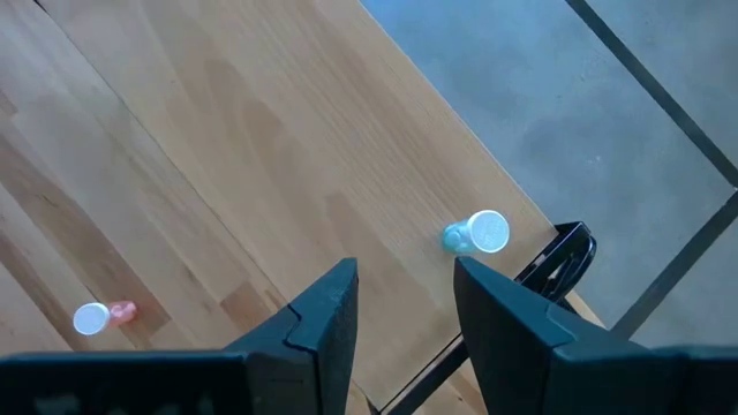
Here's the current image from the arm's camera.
remaining gripper advance to the white cap at 90,321?
[a] 16.7 cm [b] 34.7 cm [c] 50.1 cm [d] 24.0 cm
a
For alignment with the white cap at 90,321, what lateral step should the arm take?
[a] right: 25.6 cm [b] left: 25.6 cm
b
In the eye-in-hand camera, how far vertically is the white cap at 90,321 from the gripper's approach line?
[a] down: 14.5 cm [b] up: 14.5 cm
a
